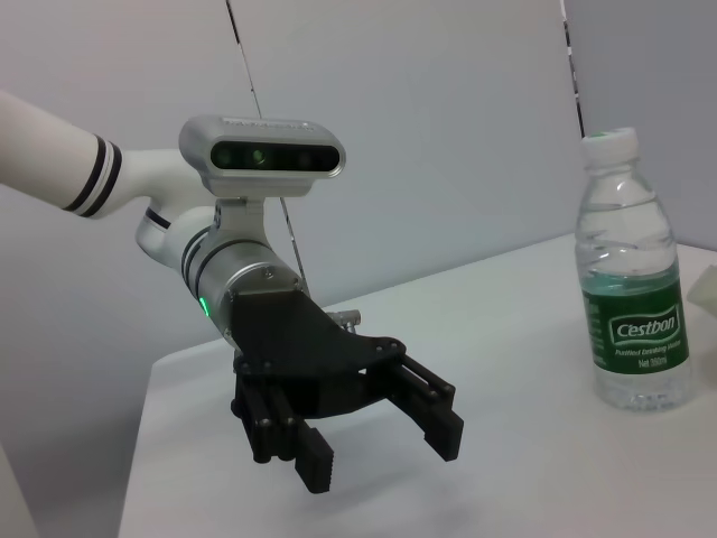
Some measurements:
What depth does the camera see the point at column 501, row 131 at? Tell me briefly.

It's 866 mm away.

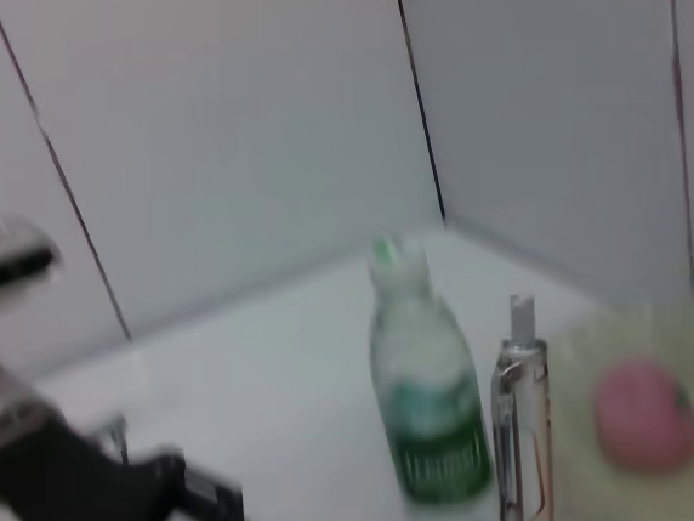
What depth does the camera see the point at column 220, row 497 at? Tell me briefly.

It's 408 mm away.

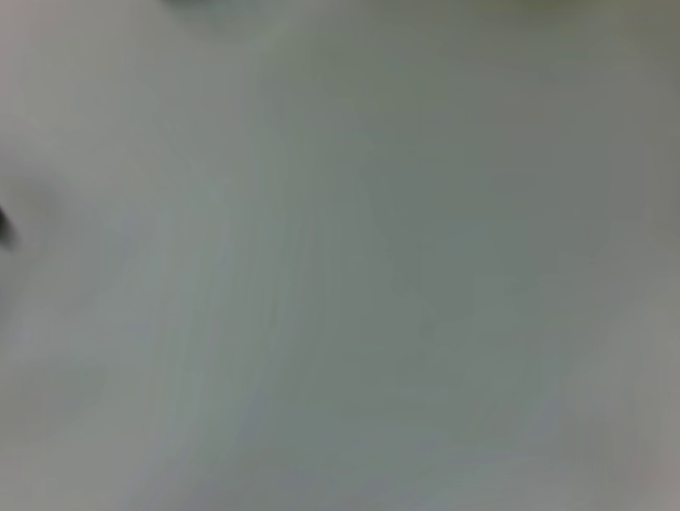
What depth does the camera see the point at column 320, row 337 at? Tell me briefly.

It's 355 mm away.

